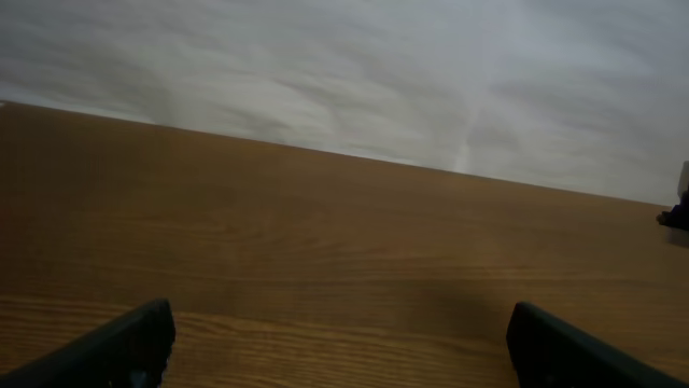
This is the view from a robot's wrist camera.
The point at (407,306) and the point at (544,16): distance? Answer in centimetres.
Roughly 49.9cm.
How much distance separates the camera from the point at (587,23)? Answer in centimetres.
54.1cm, roughly.
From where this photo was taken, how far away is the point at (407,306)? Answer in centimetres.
34.7cm.
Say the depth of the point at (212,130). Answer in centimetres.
It's roughly 62.8cm from the lens.
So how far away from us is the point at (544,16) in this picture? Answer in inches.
Looks like 21.1in.
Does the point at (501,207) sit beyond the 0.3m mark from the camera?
Yes
